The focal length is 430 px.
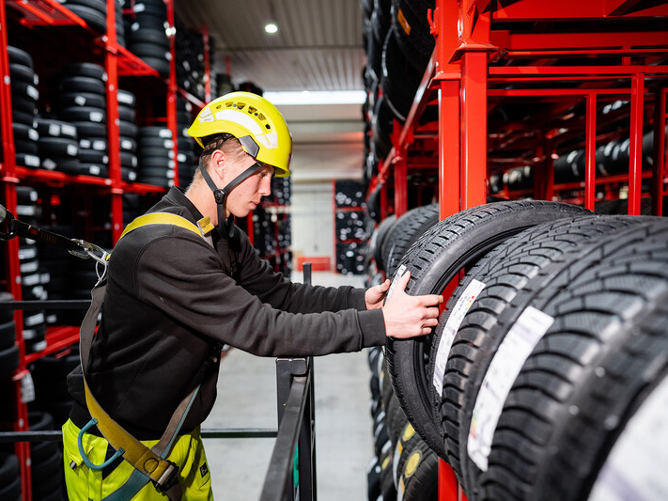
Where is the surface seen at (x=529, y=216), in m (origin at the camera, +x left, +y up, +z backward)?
(-0.54, 0.09, -1.17)

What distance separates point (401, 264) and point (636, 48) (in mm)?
1167

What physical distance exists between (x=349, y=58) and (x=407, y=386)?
9941mm

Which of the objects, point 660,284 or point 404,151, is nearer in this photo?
point 660,284

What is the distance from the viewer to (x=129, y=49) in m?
5.47

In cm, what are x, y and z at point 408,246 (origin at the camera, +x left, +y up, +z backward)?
(-36, 2, -206)

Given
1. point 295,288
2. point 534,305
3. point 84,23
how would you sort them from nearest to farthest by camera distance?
point 534,305, point 295,288, point 84,23

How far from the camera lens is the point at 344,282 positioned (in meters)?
16.5

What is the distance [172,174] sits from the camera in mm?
5781

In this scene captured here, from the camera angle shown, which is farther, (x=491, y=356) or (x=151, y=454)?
(x=151, y=454)

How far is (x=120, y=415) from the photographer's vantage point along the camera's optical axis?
5.11 feet

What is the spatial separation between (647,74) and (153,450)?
230cm

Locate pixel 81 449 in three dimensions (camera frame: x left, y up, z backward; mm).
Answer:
(916, -723, -1595)

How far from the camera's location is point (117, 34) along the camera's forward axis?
4768 millimetres

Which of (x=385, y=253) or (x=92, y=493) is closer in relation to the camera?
(x=92, y=493)

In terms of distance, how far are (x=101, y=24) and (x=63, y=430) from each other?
156 inches

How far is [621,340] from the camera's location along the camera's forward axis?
527 millimetres

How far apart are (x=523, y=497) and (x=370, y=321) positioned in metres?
0.73

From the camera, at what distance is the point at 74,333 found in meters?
4.25

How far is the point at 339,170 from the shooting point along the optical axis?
1919 centimetres

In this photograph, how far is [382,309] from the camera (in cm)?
129

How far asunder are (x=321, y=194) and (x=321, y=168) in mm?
2781

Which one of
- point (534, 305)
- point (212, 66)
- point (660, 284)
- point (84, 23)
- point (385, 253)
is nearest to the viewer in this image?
point (660, 284)
